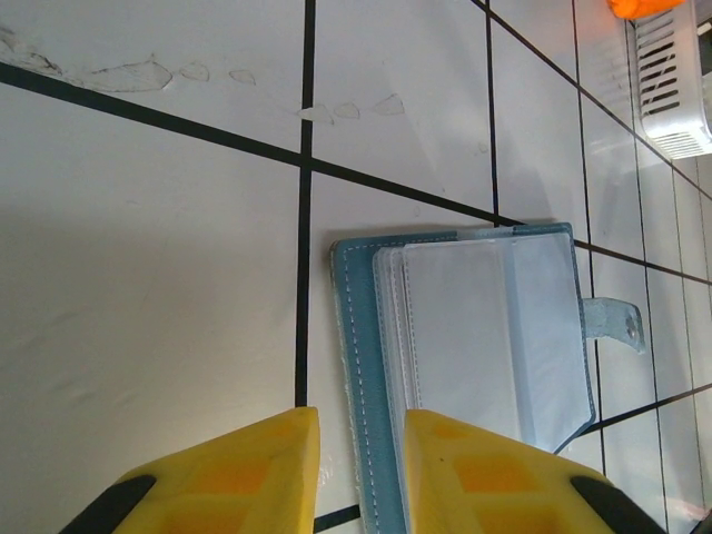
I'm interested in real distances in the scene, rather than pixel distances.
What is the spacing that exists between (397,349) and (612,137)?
26.3cm

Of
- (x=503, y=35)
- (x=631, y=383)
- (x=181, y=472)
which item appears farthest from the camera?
(x=631, y=383)

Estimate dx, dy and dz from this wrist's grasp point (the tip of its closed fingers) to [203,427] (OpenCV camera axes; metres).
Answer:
(-0.036, 0.002, 0.007)

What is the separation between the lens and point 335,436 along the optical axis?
12.4 centimetres

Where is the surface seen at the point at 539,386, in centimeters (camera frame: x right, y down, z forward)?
(7.7, 4.9, 18.2)

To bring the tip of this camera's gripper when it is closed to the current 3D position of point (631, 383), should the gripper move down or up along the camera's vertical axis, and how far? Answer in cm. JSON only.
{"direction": "down", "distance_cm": 3.8}

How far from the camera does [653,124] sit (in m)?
0.335

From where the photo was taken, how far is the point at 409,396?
0.129 meters

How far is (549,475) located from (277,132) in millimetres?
102

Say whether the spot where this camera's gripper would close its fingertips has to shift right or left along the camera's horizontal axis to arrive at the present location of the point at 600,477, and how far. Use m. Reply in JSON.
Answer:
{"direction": "right", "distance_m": 0.035}

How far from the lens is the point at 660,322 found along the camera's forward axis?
0.328 metres

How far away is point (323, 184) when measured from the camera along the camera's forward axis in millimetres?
130

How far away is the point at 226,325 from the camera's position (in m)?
0.107

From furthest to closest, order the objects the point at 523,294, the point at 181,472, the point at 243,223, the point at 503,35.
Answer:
the point at 503,35
the point at 523,294
the point at 243,223
the point at 181,472

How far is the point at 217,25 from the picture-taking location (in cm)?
11.2

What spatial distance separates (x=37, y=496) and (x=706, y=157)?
64.7 cm

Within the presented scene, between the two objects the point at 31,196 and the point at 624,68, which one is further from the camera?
the point at 624,68

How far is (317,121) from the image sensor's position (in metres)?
0.131

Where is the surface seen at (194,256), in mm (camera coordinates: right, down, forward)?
(-37, -3, 103)

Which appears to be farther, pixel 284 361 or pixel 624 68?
pixel 624 68

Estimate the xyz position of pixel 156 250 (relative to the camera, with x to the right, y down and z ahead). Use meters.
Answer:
(-0.044, -0.004, 0.097)

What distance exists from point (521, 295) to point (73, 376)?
15.4cm

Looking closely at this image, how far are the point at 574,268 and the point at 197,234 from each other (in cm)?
18.8

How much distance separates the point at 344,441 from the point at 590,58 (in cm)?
29.1

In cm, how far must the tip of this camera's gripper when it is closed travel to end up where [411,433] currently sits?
1.5

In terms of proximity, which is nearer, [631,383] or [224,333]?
[224,333]

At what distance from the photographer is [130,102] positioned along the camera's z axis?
0.317 feet
